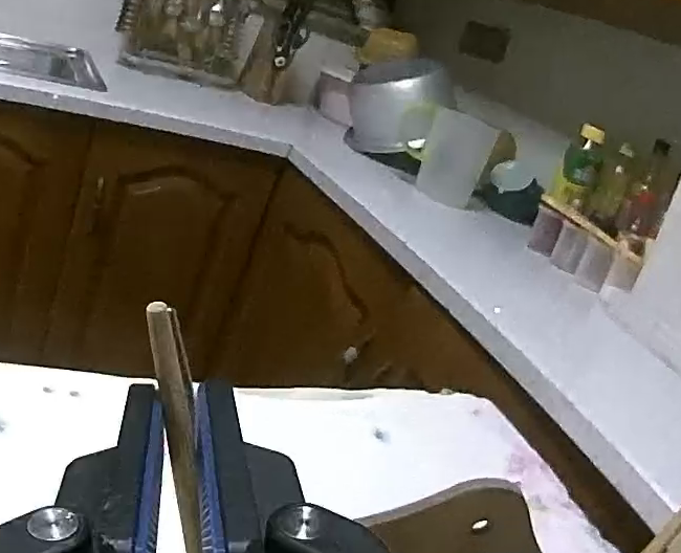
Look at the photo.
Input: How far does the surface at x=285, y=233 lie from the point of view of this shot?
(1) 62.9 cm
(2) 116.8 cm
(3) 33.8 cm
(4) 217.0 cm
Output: 2
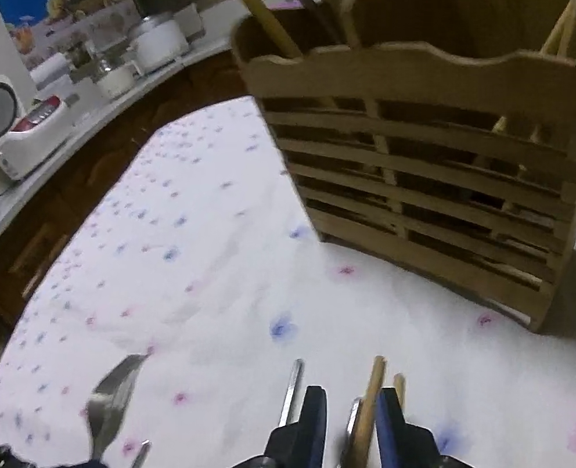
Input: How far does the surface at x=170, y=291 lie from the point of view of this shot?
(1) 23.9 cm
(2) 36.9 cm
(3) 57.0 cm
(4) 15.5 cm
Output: 1
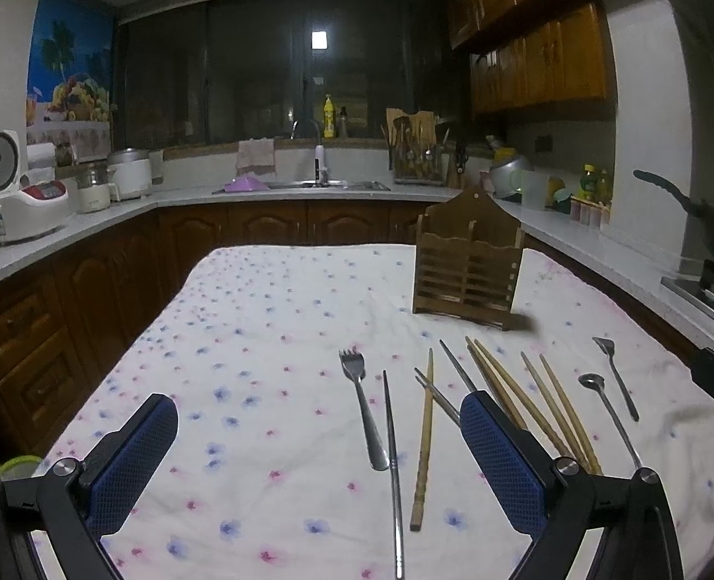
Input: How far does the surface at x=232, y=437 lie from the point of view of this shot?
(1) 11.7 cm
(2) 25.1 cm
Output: 2
